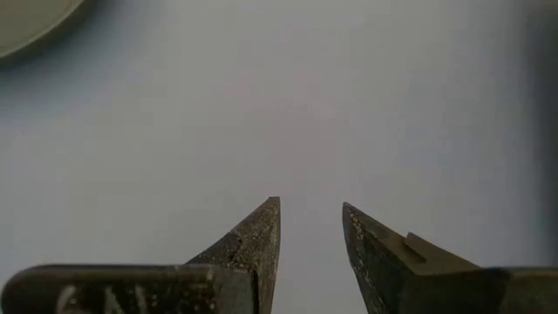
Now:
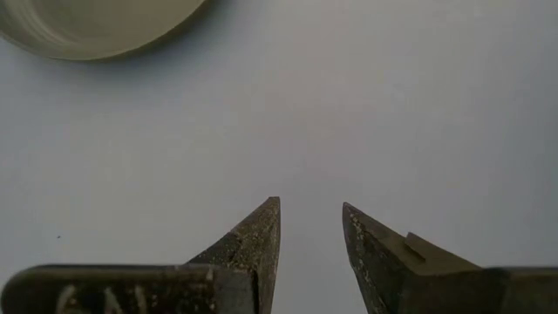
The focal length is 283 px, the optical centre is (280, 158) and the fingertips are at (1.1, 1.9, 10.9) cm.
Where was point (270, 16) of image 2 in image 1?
[163, 18]
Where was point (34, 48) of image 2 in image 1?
out of view
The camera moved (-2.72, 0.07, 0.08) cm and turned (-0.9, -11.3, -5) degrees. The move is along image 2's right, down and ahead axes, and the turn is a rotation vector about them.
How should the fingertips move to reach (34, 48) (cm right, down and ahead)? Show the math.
Match in image 1: out of view, so can't triangulate
Estimated depth ≈ 19.7 cm
Right of the camera ≈ -17.4 cm
Down from the camera ≈ -7.8 cm
From the fingertips = (right, down, depth) − fingertips = (-17.4, -7.8, 19.7) − (1.1, 1.9, 10.9) = (-18.5, -9.7, 8.8) cm
If I closed now, would that point be between the fingertips? no
